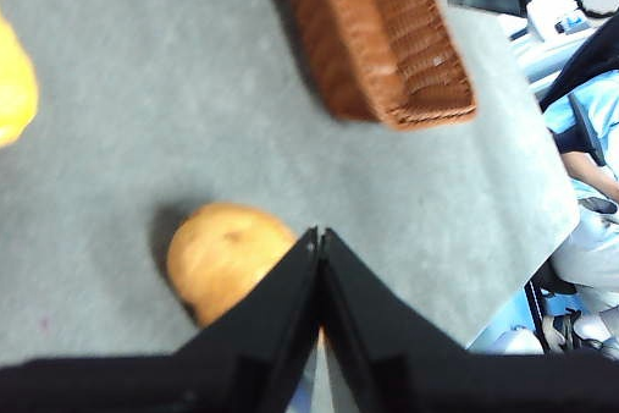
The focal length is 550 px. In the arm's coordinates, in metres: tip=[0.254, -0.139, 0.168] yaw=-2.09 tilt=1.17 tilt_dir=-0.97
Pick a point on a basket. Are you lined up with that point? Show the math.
Basket: pixel (379, 48)
Going straight down, the gripper lands at: (35, 362)
Error right in the image ≈ 0.241 m
Error up in the image ≈ 0.336 m
Image right, in the arm's axes = (cos(yaw), sin(yaw)) = (cos(-2.09), sin(-2.09)) = (-0.496, -0.868)
Image up, in the arm's axes = (-sin(yaw), cos(yaw)) = (0.868, -0.496)
Move = error right × image right + error up × image up = 0.241 × (-0.496, -0.868) + 0.336 × (0.868, -0.496) = (0.172, -0.376) m
Goal = tip + move = (0.254, -0.139) + (0.172, -0.376) = (0.426, -0.515) m
Distance to move = √(0.172² + (-0.376)²) = 0.413 m
Lined up (within 0.02 m)? 0.413 ≥ 0.02, so no
